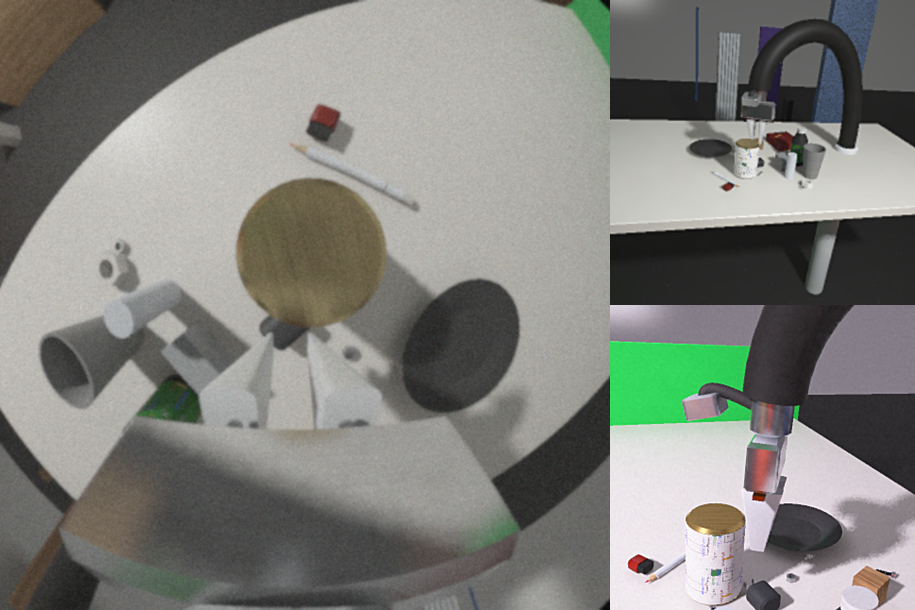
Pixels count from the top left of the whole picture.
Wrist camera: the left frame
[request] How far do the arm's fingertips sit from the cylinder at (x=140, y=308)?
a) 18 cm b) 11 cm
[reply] b)
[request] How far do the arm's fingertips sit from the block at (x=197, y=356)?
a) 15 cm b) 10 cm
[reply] b)
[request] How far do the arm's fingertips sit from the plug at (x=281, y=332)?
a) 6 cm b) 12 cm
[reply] a)
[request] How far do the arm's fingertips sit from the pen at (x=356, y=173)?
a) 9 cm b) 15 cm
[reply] b)
